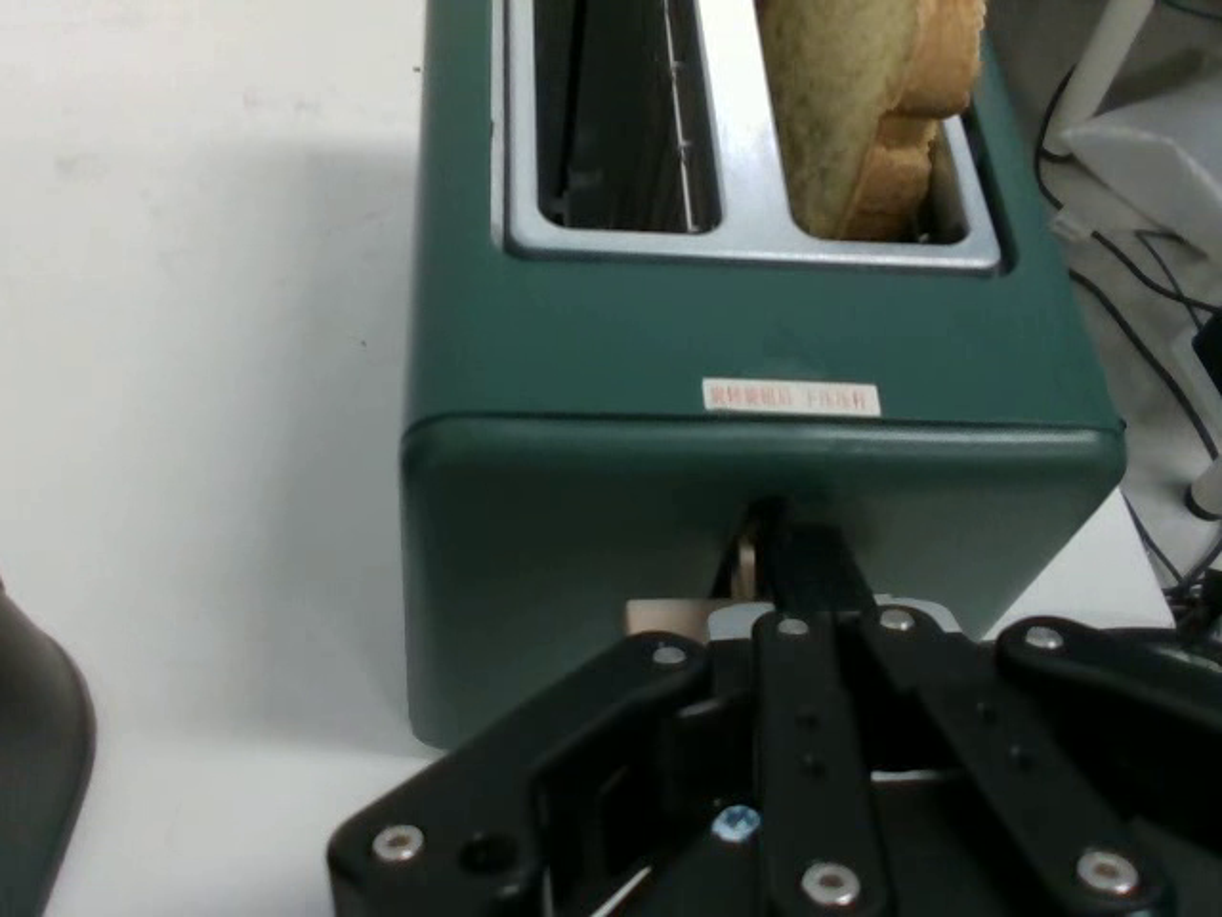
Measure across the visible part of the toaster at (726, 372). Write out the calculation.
Physical size ≈ 12.2 cm
Edge pixels: (409, 372), (1098, 372)
Size in the image = 1098 - 409 = 689 px
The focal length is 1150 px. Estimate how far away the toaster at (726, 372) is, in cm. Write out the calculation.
Depth = focal length * physical size / size in the image = 1150 * 12.2 / 689 = 20.4 cm
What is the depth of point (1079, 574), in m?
0.38
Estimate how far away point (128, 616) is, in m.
0.33
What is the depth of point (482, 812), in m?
0.11
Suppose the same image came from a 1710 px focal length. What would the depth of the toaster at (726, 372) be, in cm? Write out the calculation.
Depth = focal length * physical size / size in the image = 1710 * 12.2 / 689 = 30.3 cm
